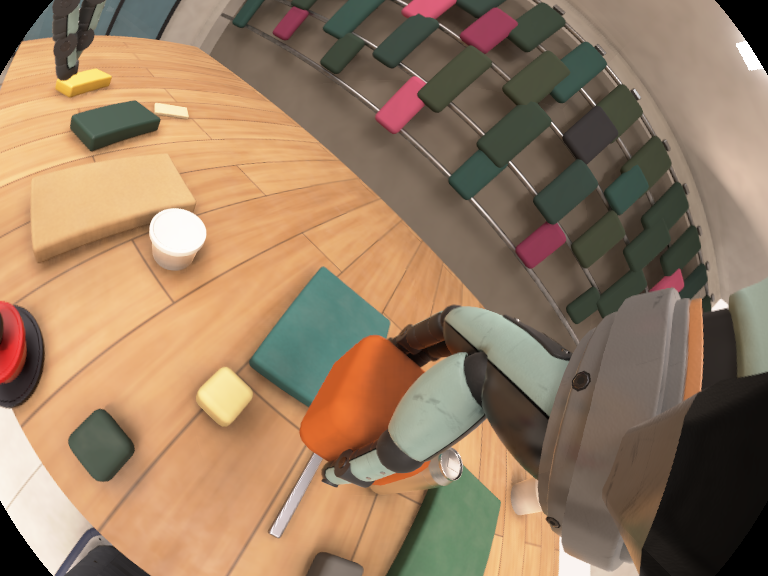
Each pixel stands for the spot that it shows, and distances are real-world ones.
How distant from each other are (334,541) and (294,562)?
0.219 ft

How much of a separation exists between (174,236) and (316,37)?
2332 millimetres

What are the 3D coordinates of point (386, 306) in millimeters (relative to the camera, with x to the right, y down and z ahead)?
(6, 47, 673)

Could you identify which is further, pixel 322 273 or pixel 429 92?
pixel 429 92

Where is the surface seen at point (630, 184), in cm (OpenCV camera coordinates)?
(162.6, -68.3, 110.6)

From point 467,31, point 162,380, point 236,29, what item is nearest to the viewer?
point 162,380

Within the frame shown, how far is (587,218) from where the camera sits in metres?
1.538

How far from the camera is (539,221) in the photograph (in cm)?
168.0

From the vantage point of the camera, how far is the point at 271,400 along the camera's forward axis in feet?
1.072

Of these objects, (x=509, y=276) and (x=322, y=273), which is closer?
(x=322, y=273)

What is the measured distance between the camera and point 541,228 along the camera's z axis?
1.488 metres

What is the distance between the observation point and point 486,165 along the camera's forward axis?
1.419 meters

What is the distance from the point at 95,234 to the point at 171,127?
18.53 inches

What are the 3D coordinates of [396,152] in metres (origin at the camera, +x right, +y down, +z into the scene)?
(0.092, -0.997, 1.773)

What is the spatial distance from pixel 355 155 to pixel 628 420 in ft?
6.984

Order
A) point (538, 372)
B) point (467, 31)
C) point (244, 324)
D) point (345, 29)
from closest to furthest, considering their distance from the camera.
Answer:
point (538, 372)
point (244, 324)
point (467, 31)
point (345, 29)

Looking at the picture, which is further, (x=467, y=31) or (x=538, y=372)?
(x=467, y=31)

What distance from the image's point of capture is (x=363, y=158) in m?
1.856

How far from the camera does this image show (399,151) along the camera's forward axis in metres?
1.764

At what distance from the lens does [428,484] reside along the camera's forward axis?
0.864 feet

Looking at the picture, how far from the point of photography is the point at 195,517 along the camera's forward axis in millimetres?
156

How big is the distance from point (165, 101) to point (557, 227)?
2.080 meters

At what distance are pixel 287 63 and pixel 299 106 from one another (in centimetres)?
48.2
